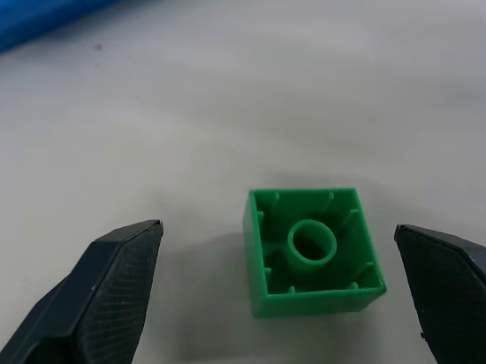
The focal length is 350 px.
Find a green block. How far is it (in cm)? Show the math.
Location: (322, 260)
Endpoints: (246, 254), (372, 245)
Apparent span = sqrt((372 - 246)^2 + (254 - 245)^2) = 126 px
Real span ≈ 3.7 cm
Distance = focal length * real span / apparent span = 350 * 3.7 / 126 = 10.3 cm
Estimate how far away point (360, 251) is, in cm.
10.3
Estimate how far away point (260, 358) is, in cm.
10.0
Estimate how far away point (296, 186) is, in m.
0.129
